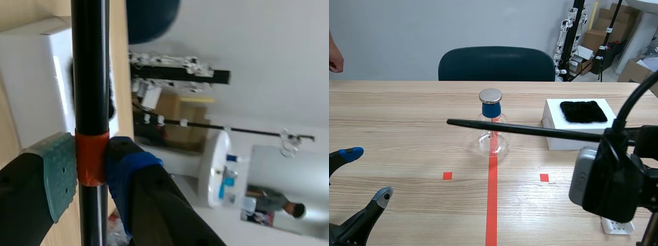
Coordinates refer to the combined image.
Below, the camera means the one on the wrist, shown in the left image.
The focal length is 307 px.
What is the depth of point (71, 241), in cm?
53.0
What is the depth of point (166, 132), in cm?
258.3
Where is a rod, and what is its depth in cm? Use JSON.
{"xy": [90, 61], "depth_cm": 9.5}
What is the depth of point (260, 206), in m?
2.515
